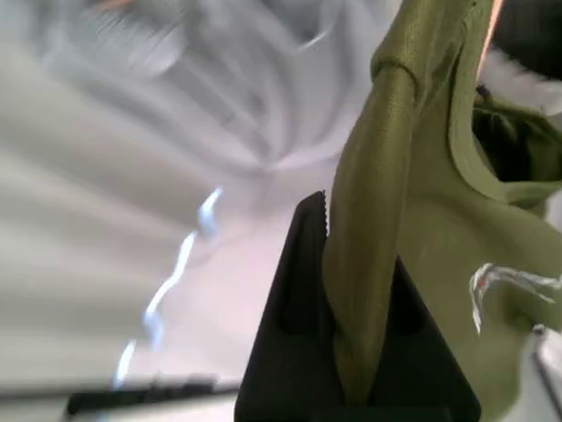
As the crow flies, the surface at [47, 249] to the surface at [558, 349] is 1.18 metres.
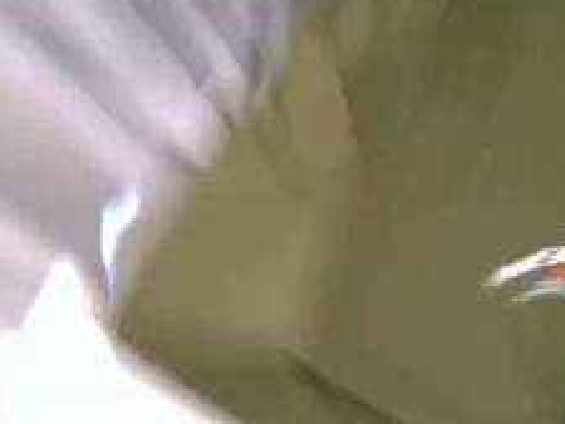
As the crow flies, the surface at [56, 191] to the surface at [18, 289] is 0.20 metres.
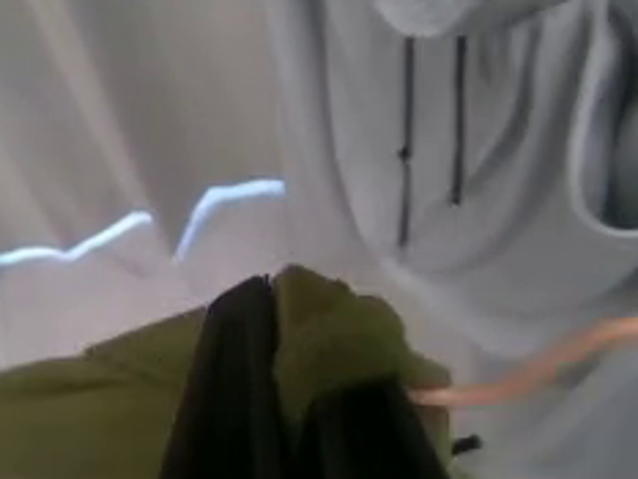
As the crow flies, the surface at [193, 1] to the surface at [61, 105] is 0.25 metres.
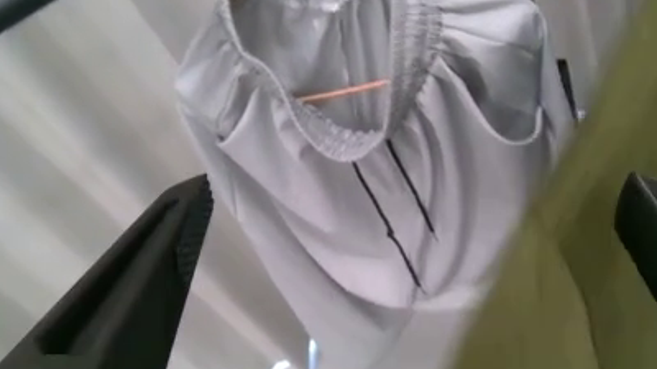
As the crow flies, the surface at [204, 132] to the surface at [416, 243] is 0.25 metres.
